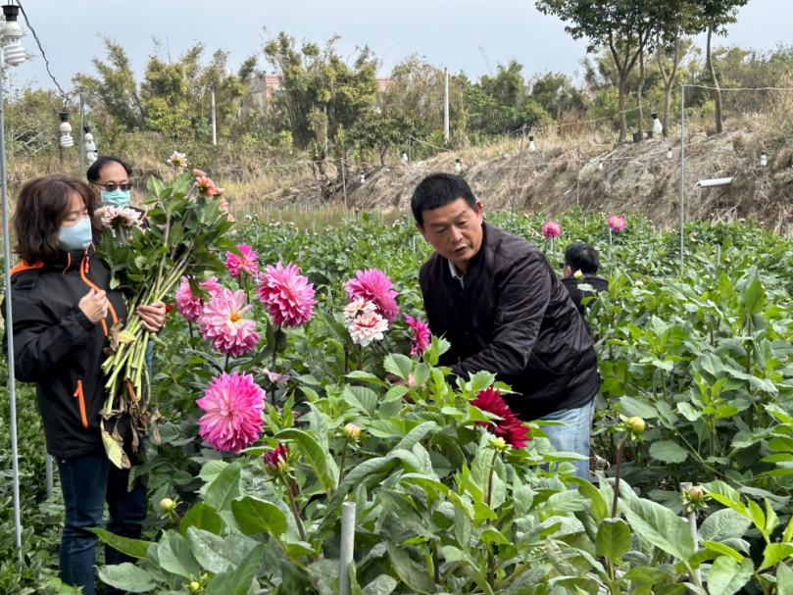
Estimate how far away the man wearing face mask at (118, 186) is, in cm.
334.2
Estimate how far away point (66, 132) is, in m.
6.25
